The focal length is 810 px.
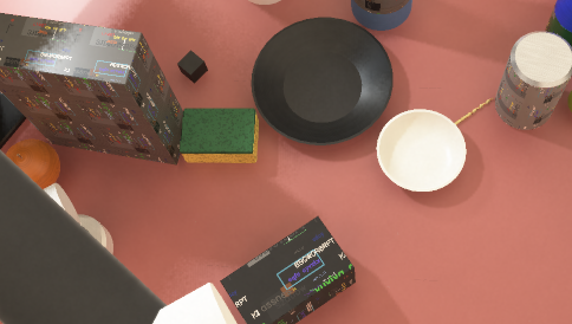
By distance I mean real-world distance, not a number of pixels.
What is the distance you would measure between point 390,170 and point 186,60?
0.282m

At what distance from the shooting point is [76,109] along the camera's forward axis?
85.1cm

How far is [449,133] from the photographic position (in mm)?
933

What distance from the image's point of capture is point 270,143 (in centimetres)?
96.4

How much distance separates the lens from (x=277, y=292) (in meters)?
0.826

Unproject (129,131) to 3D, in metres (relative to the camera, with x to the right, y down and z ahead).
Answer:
(-0.171, -0.033, 0.885)

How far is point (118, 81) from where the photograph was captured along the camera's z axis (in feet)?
2.492

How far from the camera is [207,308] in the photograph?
261 millimetres

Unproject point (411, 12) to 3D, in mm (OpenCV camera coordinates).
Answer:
(157, -187, 1006)

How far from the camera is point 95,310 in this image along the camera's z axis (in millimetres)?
263

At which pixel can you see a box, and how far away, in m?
[83,85], 0.782 m

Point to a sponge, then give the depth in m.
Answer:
[220, 135], 0.932 m

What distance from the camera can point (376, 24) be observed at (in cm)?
98.8
